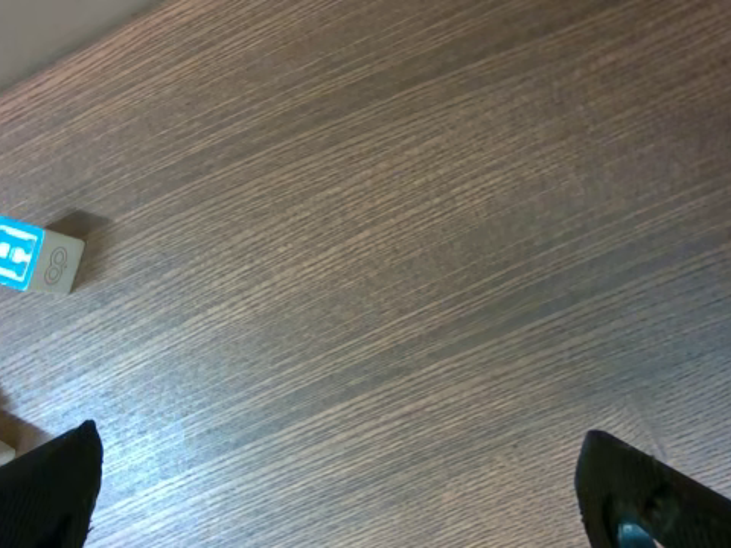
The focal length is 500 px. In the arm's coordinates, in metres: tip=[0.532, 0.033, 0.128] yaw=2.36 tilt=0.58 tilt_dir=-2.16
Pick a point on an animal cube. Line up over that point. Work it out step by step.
Animal cube: pixel (31, 256)
Going straight down, the gripper lands at: (377, 390)
Gap right in the image ≈ -0.160 m
Gap up in the image ≈ 0.060 m
Image right, in the arm's axes = (cos(yaw), sin(yaw)) = (cos(2.36), sin(2.36)) = (-0.710, 0.704)
Image up, in the arm's axes = (-sin(yaw), cos(yaw)) = (-0.704, -0.710)
Move = gap right × image right + gap up × image up = -0.160 × (-0.710, 0.704) + 0.060 × (-0.704, -0.710) = (0.071, -0.155) m
New position = tip + move = (0.532, 0.033) + (0.071, -0.155) = (0.603, -0.122) m
Distance to move = √(0.071² + (-0.155)²) = 0.170 m
Already lined up (within 0.02 m)? 0.170 ≥ 0.02, so no
